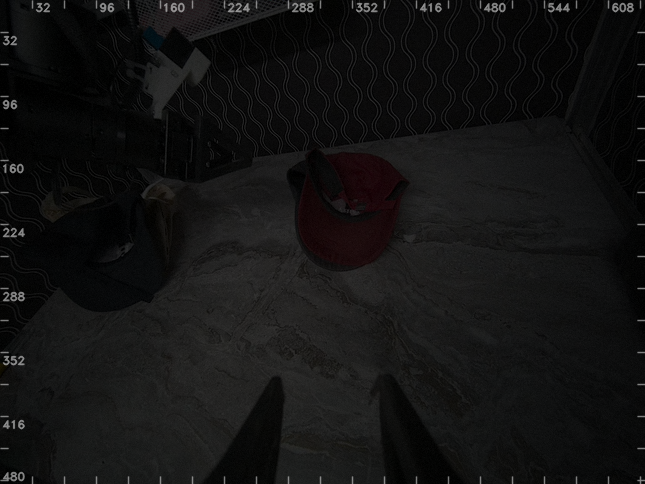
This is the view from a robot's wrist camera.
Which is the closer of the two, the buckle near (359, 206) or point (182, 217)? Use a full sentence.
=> Comparing the buckle near (359, 206) and point (182, 217), the smaller distance from the camera belongs to the buckle near (359, 206).
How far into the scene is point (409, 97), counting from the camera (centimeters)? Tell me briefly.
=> Point (409, 97) appears at a camera distance of 62.2 centimetres.
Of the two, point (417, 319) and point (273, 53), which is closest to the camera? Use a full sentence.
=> Between point (417, 319) and point (273, 53), the one that comes first in depth is point (417, 319).
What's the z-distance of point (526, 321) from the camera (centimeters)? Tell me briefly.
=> The photo places point (526, 321) at a depth of 33.4 centimetres.
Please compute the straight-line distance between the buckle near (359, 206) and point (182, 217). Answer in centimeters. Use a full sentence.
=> As the crow flies, the buckle near (359, 206) to point (182, 217) is 49.1 centimetres.
